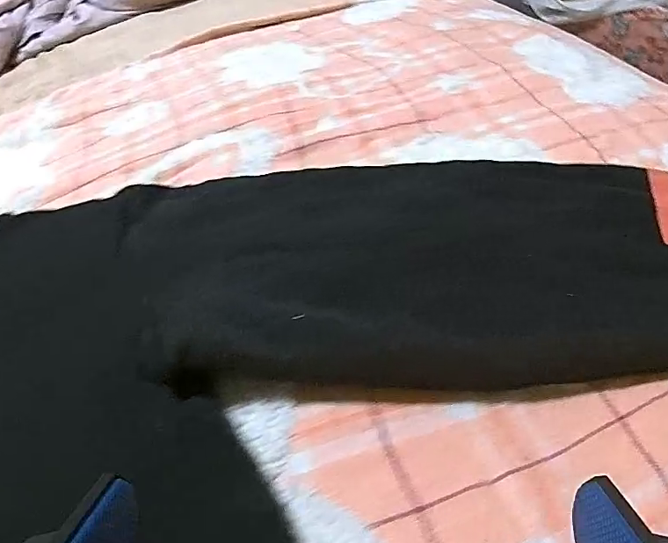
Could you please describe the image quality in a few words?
Slightly soft and grainy
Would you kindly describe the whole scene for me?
A black garment with a sleeve stretched out to the right lies on a peach and white checked blanket. A bit of red shows at the end of the sleeve, and more fabric is visible in the background. Two blue and black gripper tips poke in at the bottom corners.
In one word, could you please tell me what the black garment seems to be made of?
Fabric
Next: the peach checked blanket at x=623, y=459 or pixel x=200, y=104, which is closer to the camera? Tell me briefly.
the peach checked blanket at x=623, y=459
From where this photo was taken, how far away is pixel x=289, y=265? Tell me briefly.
Depth: 0.223 metres.
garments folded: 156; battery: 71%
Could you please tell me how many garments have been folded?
156 garments
